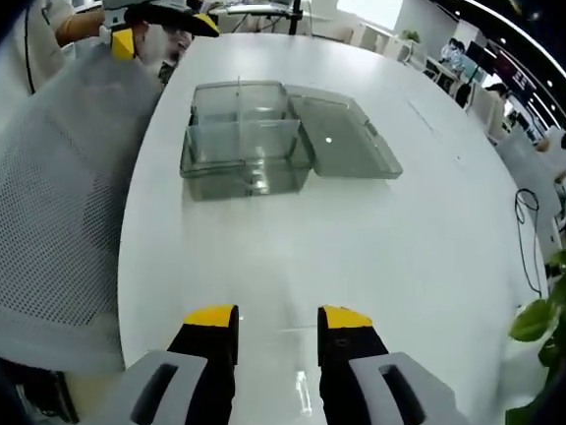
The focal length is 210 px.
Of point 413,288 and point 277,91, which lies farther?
point 277,91

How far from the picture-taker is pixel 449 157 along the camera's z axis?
32.1 cm

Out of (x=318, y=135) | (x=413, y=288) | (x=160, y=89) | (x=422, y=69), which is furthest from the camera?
(x=422, y=69)

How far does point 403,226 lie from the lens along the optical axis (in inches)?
8.34

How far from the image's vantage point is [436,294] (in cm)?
17.4

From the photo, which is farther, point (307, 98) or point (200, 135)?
point (307, 98)

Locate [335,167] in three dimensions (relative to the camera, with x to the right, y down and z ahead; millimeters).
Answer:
(51, -43, 194)

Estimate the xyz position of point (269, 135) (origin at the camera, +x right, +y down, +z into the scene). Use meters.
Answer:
(-0.013, -0.077, 0.198)

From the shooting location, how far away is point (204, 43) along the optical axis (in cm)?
46.9

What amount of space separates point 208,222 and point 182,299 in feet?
0.239

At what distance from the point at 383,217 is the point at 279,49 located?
0.551 metres

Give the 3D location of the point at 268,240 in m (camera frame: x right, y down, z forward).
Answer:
(-0.013, 0.025, 0.182)

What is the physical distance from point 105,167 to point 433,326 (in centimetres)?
41.9

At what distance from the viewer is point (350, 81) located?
40.1 centimetres

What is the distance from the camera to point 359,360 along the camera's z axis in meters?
0.054

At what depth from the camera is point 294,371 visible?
0.420ft

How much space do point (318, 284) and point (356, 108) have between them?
25.4 cm

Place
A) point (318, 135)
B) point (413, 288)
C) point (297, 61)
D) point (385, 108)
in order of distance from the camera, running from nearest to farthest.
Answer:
point (413, 288) → point (318, 135) → point (385, 108) → point (297, 61)

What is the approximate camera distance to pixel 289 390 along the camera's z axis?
119 mm

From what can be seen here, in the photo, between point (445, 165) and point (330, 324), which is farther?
point (445, 165)

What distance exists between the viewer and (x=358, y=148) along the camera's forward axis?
226mm

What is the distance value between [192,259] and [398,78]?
31.35 inches

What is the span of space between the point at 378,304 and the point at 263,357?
4.39 inches
